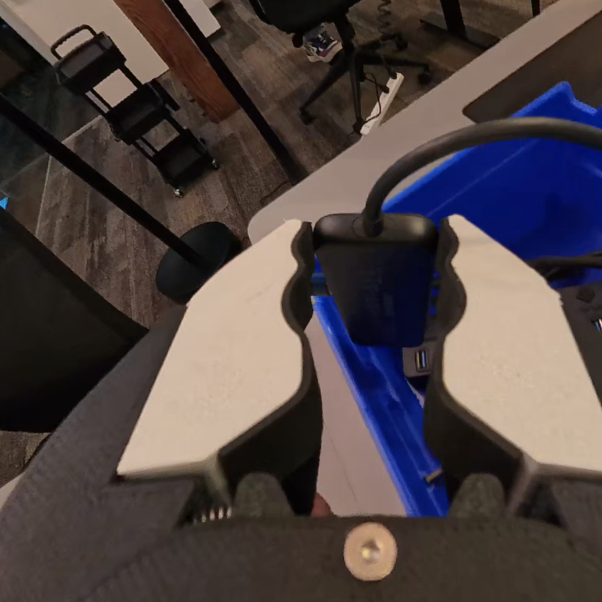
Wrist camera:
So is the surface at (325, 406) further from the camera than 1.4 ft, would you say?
no
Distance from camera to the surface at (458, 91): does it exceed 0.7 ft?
yes
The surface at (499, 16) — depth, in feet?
5.7
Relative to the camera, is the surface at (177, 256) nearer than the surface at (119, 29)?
yes
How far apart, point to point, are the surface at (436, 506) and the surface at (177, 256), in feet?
6.0
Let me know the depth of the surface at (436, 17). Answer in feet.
6.3
